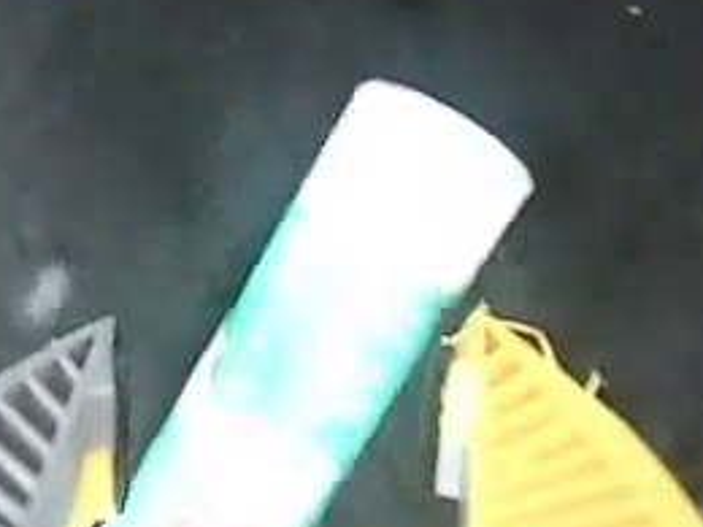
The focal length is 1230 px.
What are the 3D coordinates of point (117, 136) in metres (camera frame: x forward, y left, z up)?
(0.158, 0.030, 0.016)

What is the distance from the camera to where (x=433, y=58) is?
153 mm

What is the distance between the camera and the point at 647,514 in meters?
0.107

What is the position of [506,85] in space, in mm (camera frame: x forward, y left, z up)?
(154, -19, 22)

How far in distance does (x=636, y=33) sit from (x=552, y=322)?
4.0 cm

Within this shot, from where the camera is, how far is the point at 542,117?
0.511 feet

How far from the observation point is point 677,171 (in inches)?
6.23

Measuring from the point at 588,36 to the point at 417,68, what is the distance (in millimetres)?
20

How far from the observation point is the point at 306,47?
0.500 ft

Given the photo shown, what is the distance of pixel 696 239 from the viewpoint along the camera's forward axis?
162 mm

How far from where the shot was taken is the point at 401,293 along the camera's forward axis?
0.467ft

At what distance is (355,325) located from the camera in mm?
143
